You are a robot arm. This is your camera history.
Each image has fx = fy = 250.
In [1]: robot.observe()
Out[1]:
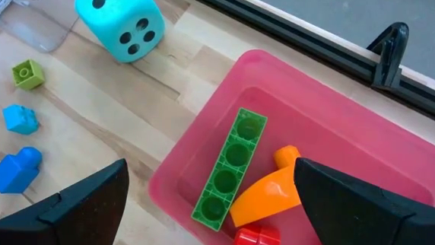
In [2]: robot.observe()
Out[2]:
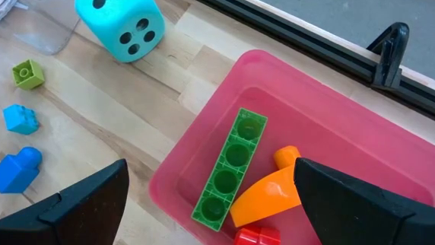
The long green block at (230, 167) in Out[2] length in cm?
12.5
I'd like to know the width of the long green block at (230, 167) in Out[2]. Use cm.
3.1
